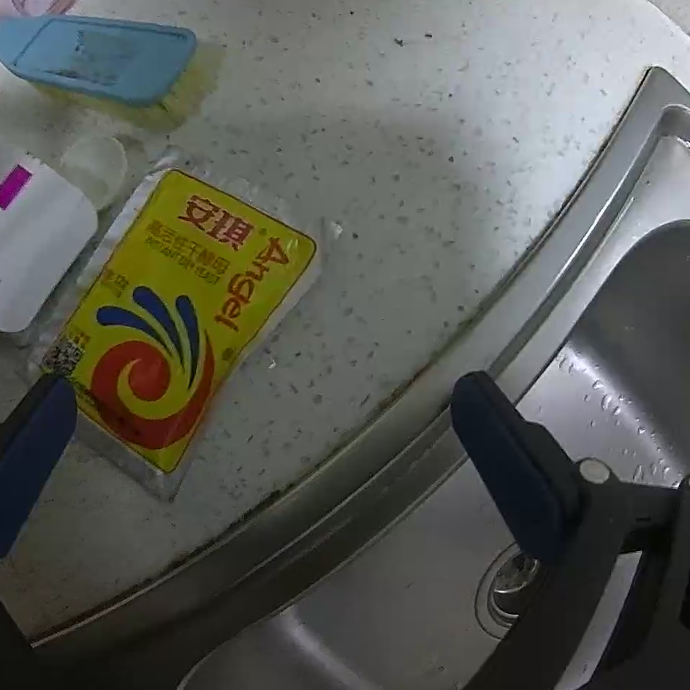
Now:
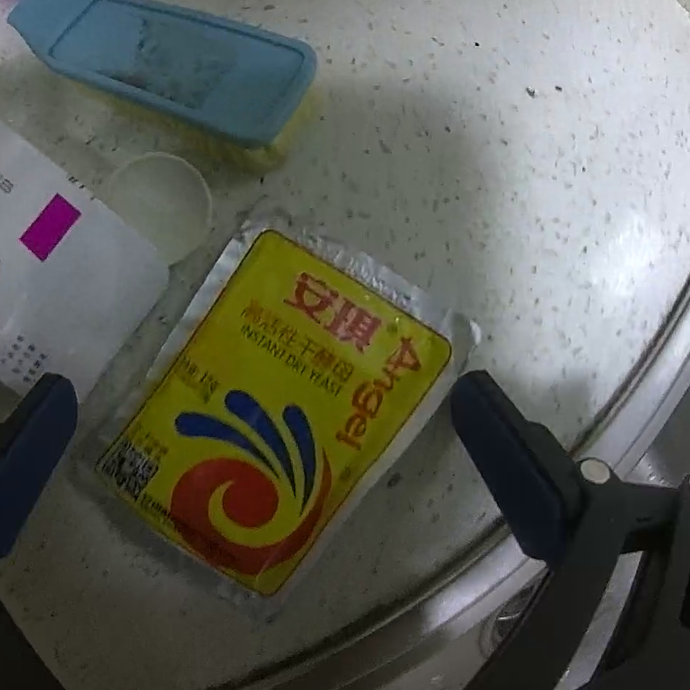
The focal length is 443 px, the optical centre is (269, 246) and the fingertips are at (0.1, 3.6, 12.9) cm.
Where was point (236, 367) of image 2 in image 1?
[142, 269]
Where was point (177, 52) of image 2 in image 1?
[101, 49]
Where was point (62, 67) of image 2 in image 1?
[23, 72]
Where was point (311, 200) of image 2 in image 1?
[204, 145]
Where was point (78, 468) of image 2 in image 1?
[28, 366]
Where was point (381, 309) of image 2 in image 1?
[253, 217]
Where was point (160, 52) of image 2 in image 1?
[89, 51]
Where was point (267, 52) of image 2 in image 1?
[160, 40]
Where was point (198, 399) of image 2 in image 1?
[113, 296]
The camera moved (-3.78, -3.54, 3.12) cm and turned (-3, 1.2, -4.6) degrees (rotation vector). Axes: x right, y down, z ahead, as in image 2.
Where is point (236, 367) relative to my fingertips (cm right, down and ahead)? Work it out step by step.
Match in image 1: (142, 269)
Lens distortion: small
Without the rotation = (142, 269) rotated by (3, -1.2, 4.6) degrees = (131, 235)
Parallax in y = 235 - 367 = -132 px
Pixels from centre = 235 - 246 = -11 px
Depth = (focal length · move down - pixels from centre · move ahead) / parallax = (443 · (-3.54) - (-11) · 3.12) / (-132) = (-1568.22 - (-34.32)) / (-132) = -1533.9 / (-132) = 11.6 cm
Right of the camera = (x - centre x) · depth / focal length = (236 - 269) · 11.6 / 443 = -0.9 cm
Down from the camera = (y - centre y) · depth / focal length = (367 - 246) · 11.6 / 443 = 3.2 cm
From the fingertips = (right, down, depth) - fingertips = (-0.9, 3.2, 11.6) - (0.1, 3.6, 12.9) = (-1.0, -0.4, -1.3) cm
Between the fingers? yes
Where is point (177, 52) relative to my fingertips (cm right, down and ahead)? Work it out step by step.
Match in image 1: (101, 49)
Lens distortion: too large to triangulate
Depth ≈ 12.5 cm
Right of the camera ≈ -2.8 cm
Down from the camera ≈ -6.0 cm
From the fingertips = (right, down, depth) - fingertips = (-2.8, -6.0, 12.5) - (0.1, 3.6, 12.9) = (-2.9, -9.6, -0.4) cm
Between the fingers? no
